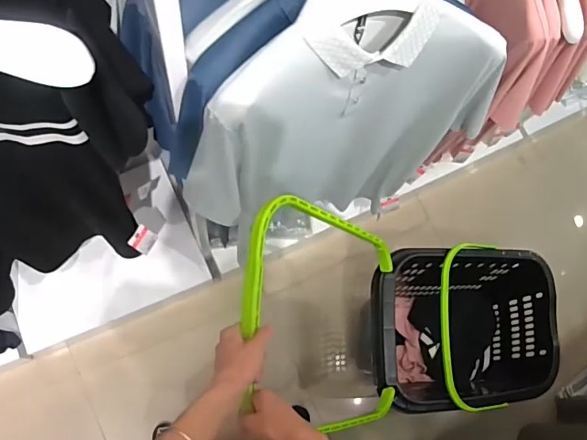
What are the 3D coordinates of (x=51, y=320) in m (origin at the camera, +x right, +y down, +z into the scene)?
(-0.685, 0.290, 1.246)

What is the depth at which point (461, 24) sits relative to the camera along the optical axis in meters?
0.59

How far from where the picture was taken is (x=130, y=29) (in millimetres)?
636

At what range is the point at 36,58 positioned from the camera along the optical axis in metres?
0.32

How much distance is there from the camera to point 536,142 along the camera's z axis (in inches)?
67.90

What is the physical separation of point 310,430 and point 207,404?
122 mm

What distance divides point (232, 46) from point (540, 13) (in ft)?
1.72

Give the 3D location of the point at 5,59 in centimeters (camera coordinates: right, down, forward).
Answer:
(-21.5, -12.6, 30.8)

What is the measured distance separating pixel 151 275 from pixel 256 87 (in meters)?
0.89

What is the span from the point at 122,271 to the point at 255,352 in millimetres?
835

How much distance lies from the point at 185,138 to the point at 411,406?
2.488ft

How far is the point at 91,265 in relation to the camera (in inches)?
50.28

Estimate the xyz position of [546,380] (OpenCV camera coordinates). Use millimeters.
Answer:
(664, 398, 1078)

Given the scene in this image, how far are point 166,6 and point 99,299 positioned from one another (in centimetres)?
100.4

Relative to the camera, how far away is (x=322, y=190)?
41.45 inches

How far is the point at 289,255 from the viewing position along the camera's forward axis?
1.46 m

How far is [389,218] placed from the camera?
1.55m

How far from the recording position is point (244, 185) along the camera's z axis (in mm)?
755
